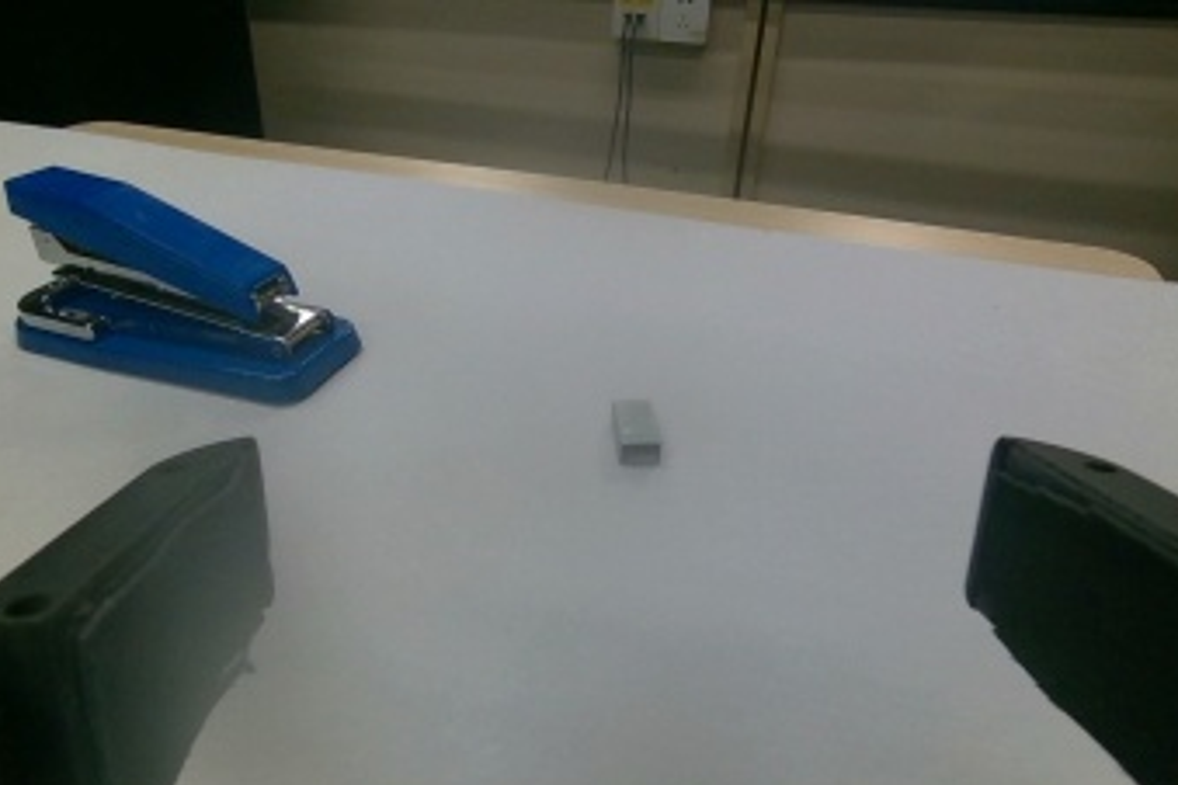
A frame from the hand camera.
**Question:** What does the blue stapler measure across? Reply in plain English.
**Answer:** My estimate is 59mm.

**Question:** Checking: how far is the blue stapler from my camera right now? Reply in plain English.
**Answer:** I'd say 274mm.

